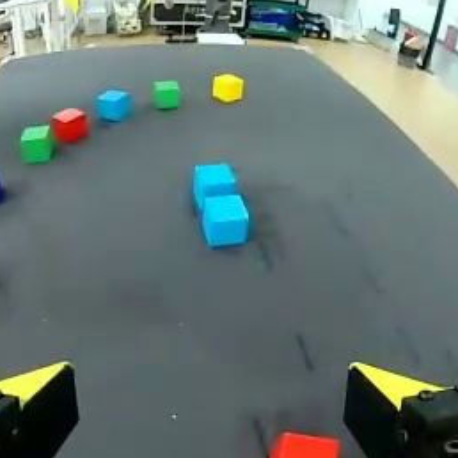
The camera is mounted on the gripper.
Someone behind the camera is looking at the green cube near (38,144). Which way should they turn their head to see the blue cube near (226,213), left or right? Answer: right
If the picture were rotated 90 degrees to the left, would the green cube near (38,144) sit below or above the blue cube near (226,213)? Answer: below
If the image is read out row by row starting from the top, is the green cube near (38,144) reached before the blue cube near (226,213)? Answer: yes
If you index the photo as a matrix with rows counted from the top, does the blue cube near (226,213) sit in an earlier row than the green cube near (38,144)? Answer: no
